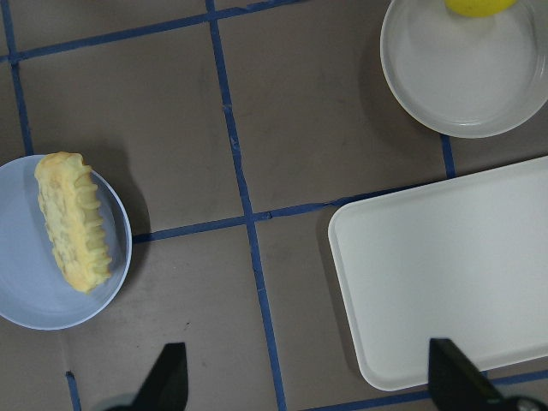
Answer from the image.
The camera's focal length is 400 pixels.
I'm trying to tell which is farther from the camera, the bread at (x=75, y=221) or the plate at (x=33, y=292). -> the plate
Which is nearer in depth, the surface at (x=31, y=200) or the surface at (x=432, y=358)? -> the surface at (x=432, y=358)
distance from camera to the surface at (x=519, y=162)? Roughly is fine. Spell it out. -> forty-five centimetres
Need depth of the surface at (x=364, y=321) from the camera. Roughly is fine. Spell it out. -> forty-six centimetres
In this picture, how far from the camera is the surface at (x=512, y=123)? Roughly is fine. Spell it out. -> forty-three centimetres
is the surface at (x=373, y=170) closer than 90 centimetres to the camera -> yep
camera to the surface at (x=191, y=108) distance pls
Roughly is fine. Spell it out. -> forty-seven centimetres
